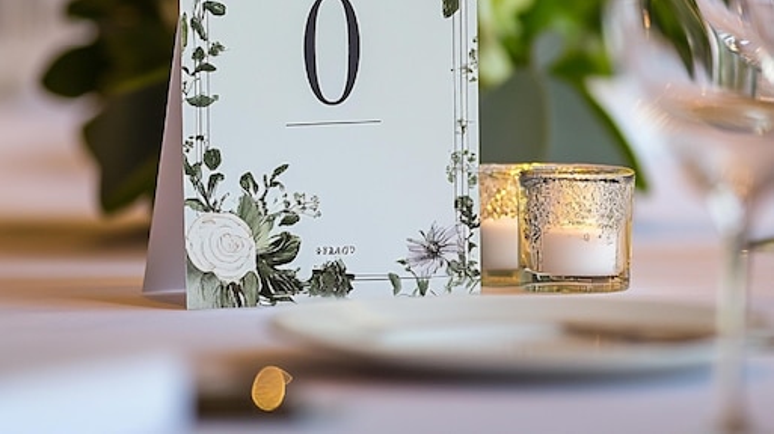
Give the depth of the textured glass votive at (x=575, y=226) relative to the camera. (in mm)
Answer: 1086 millimeters
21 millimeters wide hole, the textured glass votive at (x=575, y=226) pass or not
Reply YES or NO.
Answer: NO
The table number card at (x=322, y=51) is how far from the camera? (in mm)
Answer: 1080 millimeters
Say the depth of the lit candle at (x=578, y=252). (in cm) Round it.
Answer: 109 centimeters
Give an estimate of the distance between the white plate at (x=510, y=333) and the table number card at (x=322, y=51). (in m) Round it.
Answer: 0.16 meters
